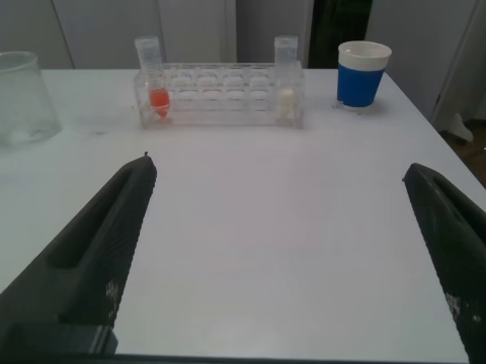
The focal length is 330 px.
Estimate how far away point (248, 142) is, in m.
0.456
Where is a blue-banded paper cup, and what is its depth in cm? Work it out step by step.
Location: (363, 56)
Edges: (363, 107), (365, 42)
Span in the image = √((365 − 363)² + (107 − 42)²) = 65 px
Physical span ≈ 10.2 cm
Depth = focal length × physical span / span in the image = 330 × 10.2 / 65 = 51.8 cm
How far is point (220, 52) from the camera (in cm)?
108.9
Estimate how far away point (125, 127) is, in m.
0.489
